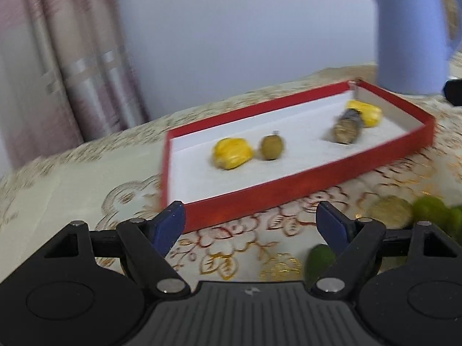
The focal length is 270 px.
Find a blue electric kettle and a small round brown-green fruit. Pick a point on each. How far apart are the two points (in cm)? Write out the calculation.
Blue electric kettle: pixel (416, 49), depth ≈ 39.2 cm
Small round brown-green fruit: pixel (272, 143), depth ≈ 31.2 cm
Difference across the image ≈ 30.9 cm
Depth difference = 39.2 - 31.2 = 8.0 cm
Total distance = √(difference across the image² + depth difference²) = √(30.9² + 8.0²) = 31.9 cm
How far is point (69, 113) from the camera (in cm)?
70.8
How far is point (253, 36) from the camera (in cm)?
104.8
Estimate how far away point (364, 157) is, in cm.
25.0
